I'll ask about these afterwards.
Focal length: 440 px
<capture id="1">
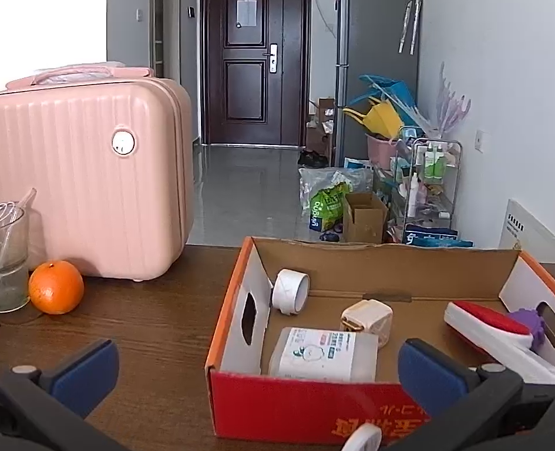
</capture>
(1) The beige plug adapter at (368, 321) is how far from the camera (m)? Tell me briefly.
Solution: Roughly 0.389m.
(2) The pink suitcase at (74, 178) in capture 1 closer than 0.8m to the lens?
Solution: yes
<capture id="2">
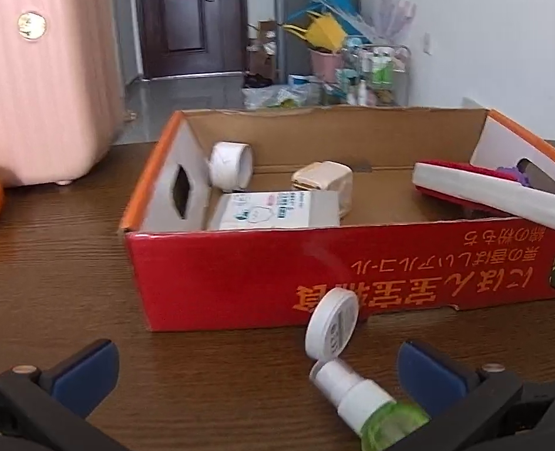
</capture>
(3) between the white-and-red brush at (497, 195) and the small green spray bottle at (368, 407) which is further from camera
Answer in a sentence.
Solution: The white-and-red brush, it's more distant.
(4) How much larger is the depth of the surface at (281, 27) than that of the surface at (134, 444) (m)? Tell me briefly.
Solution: 2.482m more distance.
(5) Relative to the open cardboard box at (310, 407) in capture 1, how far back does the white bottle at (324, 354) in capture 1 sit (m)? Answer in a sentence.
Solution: I'd say 0.056m.
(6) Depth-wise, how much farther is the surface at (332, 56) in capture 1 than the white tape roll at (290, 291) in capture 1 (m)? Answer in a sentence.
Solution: That's about 3.980m.
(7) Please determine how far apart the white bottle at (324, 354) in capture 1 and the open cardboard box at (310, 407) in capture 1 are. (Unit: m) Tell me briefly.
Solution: Straight line: 0.062m.
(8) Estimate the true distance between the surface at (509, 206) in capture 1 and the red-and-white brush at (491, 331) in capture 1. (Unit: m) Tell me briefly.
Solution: Roughly 1.302m.
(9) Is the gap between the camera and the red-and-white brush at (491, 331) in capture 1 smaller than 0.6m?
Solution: yes
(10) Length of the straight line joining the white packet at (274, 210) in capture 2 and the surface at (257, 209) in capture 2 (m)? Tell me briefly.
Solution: Roughly 0.011m in a straight line.
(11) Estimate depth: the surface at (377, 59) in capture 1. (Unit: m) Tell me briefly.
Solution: 2.822m, roughly.
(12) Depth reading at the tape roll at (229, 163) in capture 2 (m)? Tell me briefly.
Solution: Looks like 0.384m.
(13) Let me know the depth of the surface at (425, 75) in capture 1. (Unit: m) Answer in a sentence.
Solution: I'd say 2.647m.
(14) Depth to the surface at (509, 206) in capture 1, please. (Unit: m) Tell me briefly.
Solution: 1.438m or so.
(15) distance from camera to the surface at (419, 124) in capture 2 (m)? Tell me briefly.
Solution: Approximately 0.431m.
